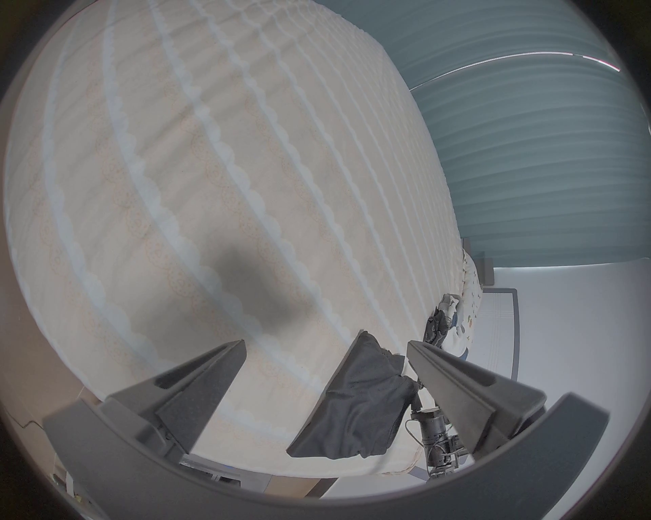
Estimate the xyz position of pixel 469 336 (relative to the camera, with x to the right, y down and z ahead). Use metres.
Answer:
(0.878, 0.464, 0.831)

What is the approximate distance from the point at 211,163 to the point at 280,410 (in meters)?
0.265

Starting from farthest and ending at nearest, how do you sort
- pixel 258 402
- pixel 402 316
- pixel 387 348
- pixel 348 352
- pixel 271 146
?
1. pixel 402 316
2. pixel 387 348
3. pixel 348 352
4. pixel 271 146
5. pixel 258 402

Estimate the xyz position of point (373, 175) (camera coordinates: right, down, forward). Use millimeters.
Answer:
(91, -159, 303)

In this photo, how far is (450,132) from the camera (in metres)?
0.921

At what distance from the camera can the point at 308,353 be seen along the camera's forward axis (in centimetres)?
19.2

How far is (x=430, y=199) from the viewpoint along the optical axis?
22.31 inches

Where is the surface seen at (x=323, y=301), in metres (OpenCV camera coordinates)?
(-0.001, 0.050, 0.211)

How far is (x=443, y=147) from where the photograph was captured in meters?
1.023

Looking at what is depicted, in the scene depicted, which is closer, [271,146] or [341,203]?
[271,146]

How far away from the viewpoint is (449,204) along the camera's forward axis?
89.6cm

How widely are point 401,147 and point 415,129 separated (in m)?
0.313

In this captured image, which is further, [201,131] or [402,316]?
[402,316]

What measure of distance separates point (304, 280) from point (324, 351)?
0.097 meters

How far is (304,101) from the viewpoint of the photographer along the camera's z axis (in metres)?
0.200

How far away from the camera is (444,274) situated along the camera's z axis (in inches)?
25.78

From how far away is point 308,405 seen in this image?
7.27 inches

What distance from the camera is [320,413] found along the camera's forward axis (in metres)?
0.184

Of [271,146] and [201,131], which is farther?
[271,146]

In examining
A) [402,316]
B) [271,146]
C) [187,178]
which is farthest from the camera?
[402,316]

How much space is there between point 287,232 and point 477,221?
173.2 centimetres

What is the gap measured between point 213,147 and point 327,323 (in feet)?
0.749

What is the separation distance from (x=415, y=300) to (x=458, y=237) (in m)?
0.945
